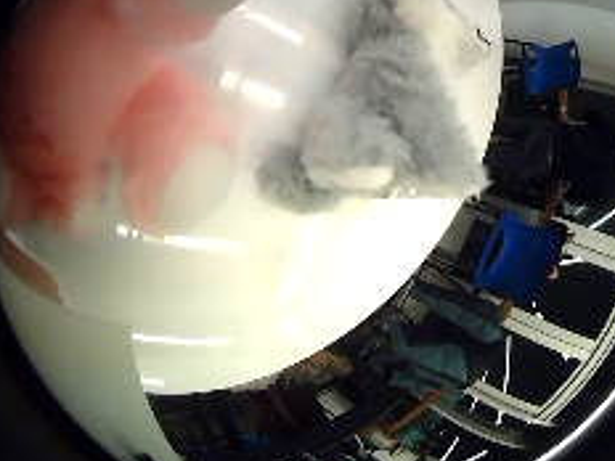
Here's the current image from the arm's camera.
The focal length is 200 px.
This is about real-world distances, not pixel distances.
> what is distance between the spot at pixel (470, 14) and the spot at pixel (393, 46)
27.4 centimetres
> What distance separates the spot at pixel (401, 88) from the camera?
4.9 centimetres
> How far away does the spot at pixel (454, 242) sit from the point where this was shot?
196.8 centimetres
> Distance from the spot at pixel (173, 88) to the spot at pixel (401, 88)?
9.3 centimetres
